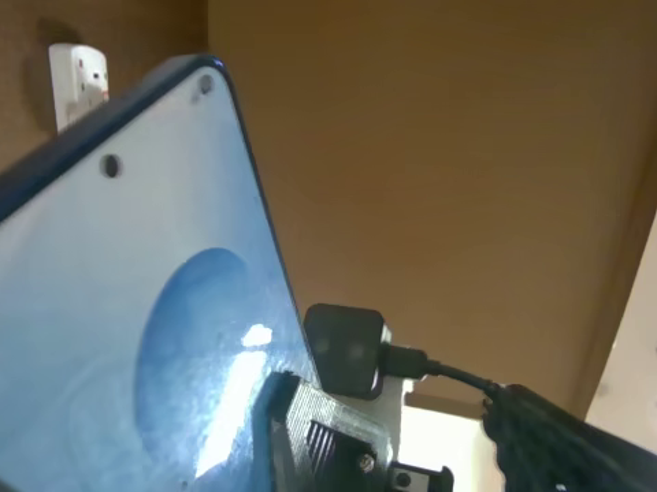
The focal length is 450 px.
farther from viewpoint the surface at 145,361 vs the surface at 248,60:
The surface at 248,60.
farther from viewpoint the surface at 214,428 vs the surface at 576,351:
The surface at 576,351.
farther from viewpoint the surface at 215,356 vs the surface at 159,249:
The surface at 215,356.
